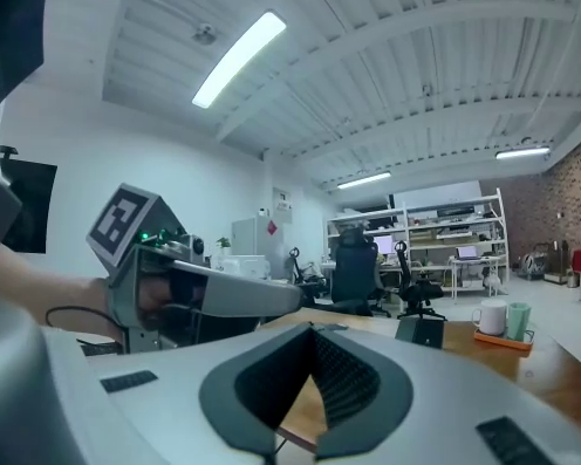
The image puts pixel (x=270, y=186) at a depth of 2.96 metres.
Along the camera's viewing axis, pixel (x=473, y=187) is 3.35 metres out.
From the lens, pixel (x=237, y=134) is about 2.64 metres away.
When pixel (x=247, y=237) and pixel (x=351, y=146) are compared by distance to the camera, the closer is pixel (x=247, y=237).
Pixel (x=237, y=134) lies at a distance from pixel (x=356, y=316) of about 2.99 metres.
